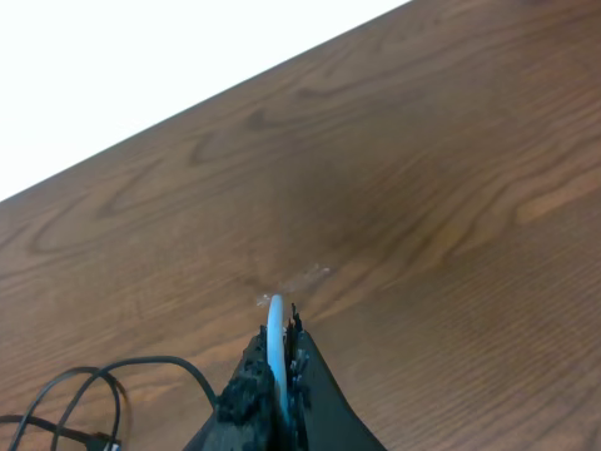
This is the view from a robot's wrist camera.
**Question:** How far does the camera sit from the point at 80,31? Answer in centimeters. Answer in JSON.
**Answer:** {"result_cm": 42.6}

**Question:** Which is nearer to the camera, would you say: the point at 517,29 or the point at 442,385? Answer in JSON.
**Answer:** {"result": "point at 442,385"}

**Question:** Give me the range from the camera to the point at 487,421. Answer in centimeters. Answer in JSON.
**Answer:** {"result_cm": 34.0}

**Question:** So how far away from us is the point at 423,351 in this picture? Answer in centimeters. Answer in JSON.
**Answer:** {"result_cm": 37.2}

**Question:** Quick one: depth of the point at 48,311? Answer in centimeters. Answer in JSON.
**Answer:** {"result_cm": 46.1}

